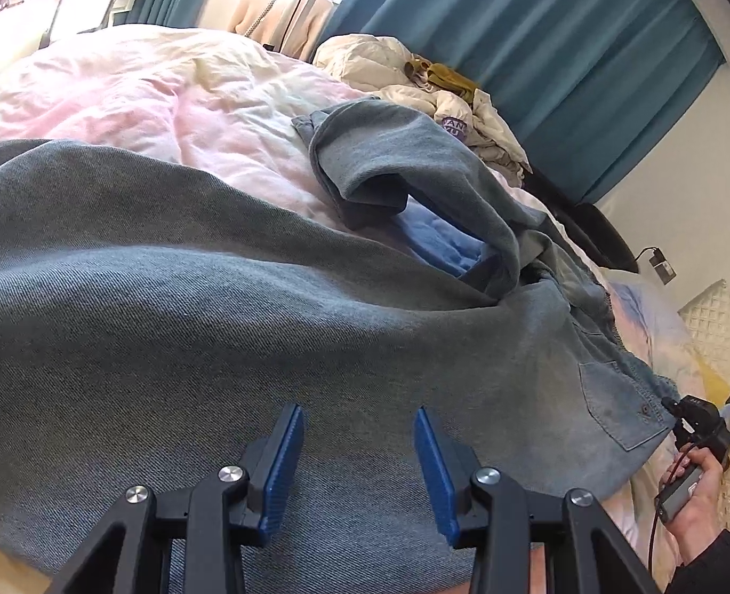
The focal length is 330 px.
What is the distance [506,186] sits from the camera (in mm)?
588

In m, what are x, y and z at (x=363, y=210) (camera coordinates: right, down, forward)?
(-0.001, -0.076, 0.281)

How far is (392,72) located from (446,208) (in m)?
1.046

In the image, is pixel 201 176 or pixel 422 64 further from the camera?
pixel 422 64

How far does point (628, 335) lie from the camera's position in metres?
0.651

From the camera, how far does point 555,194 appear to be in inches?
61.50

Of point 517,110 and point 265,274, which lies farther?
point 517,110

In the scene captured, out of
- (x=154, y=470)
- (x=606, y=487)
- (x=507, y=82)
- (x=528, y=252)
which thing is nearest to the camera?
(x=154, y=470)

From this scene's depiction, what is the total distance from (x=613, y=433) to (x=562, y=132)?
5.387 feet

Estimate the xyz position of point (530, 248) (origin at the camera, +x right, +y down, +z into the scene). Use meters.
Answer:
(0.212, -0.066, 0.381)

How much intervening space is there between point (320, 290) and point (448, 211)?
4.16 inches

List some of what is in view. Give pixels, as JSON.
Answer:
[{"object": "trouser leg", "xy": [143, 313]}]

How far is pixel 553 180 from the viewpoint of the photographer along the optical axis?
5.153ft

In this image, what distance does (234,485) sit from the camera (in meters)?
0.068

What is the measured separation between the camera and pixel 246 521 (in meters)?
0.060

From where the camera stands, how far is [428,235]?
34.2 centimetres

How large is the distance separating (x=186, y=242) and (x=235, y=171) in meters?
0.109

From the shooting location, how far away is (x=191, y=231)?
0.160m
